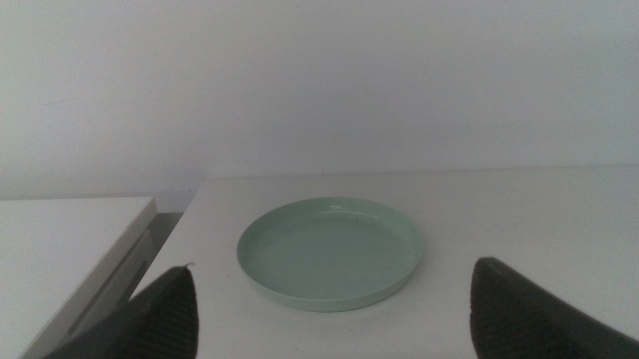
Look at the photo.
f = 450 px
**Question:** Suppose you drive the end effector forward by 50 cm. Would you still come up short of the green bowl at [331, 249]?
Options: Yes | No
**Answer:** No

